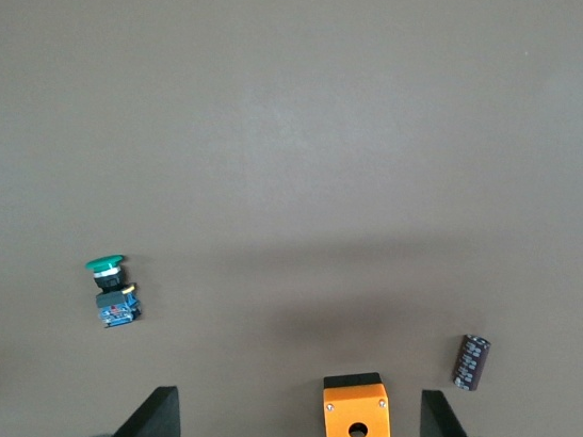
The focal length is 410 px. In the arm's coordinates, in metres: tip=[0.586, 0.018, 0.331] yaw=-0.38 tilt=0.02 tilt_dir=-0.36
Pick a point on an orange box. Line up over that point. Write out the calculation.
Orange box: at (355, 398)
Where the gripper would land: (314, 267)
Gap right in the picture ~ 0.045 m
Gap up in the picture ~ -0.142 m
Picture right, in the arm's axes = (cos(yaw), sin(yaw)) = (cos(-0.38), sin(-0.38)) = (0.929, -0.371)
Picture up, in the arm's axes = (-sin(yaw), cos(yaw)) = (0.371, 0.929)
Move = gap right * picture right + gap up * picture up = 0.045 * (0.929, -0.371) + (-0.142) * (0.371, 0.929) = (-0.011, -0.149) m
Goal = tip + move = (0.586, 0.018) + (-0.011, -0.149) = (0.575, -0.131) m
Length of the move = sqrt((-0.011)**2 + (-0.149)**2) = 0.149 m
Already lined up (within 0.02 m)? 0.149 >= 0.02, so no
